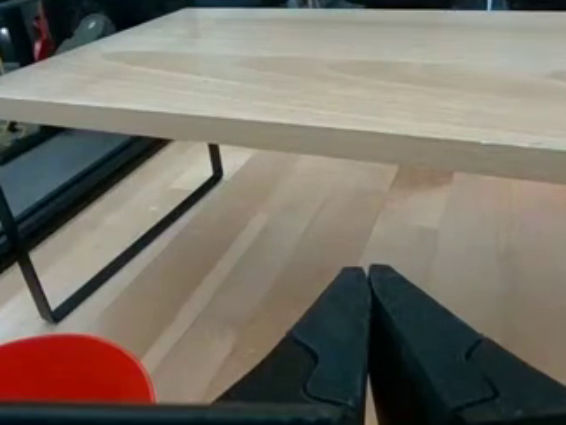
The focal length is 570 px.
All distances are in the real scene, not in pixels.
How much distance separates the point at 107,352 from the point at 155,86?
0.122m

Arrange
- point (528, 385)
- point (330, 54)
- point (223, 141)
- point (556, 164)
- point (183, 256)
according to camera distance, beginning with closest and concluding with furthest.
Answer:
point (528, 385) < point (556, 164) < point (223, 141) < point (330, 54) < point (183, 256)

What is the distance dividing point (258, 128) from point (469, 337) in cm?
14.6

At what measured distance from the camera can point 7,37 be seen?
11.286ft

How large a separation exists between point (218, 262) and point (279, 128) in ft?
0.697

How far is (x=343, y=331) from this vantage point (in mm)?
77

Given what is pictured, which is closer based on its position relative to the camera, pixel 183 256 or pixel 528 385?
pixel 528 385

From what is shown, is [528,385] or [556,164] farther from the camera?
[556,164]

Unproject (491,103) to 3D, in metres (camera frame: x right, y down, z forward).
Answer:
(0.076, -0.040, 0.201)

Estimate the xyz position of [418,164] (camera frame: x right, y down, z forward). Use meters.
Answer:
(0.045, -0.016, 0.186)

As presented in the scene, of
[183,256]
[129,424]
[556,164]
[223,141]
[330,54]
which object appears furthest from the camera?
[183,256]

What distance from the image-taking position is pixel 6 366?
26.5cm

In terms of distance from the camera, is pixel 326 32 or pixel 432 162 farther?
pixel 326 32

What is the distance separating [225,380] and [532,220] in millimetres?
252

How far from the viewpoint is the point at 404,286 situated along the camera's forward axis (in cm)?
9.5

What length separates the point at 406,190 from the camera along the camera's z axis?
0.462m

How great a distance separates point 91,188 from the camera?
501 millimetres

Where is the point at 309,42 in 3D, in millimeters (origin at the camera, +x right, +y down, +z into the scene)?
(14, -91, 300)

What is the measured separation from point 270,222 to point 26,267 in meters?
0.178

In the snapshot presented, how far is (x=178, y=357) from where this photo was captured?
32.5cm

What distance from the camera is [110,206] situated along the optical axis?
0.487m

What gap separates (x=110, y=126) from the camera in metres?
0.239

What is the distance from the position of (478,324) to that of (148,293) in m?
0.209
